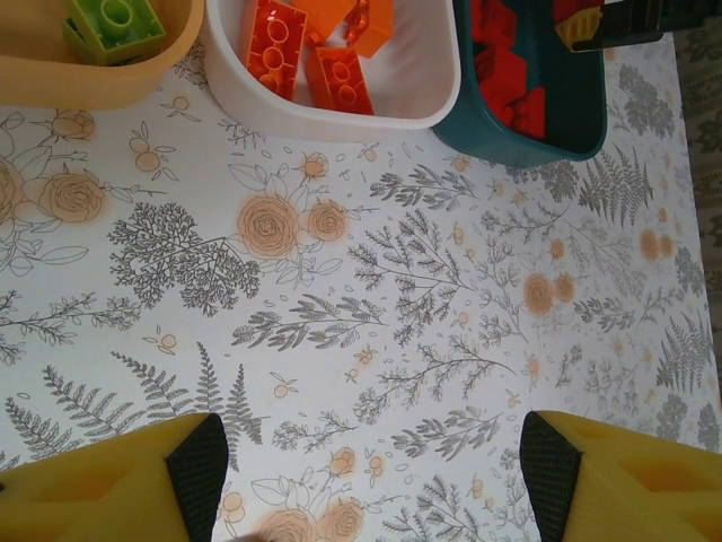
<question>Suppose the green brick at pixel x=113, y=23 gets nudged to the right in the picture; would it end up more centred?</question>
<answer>yes</answer>
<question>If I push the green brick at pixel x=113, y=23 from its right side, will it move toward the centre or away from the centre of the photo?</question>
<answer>away from the centre</answer>
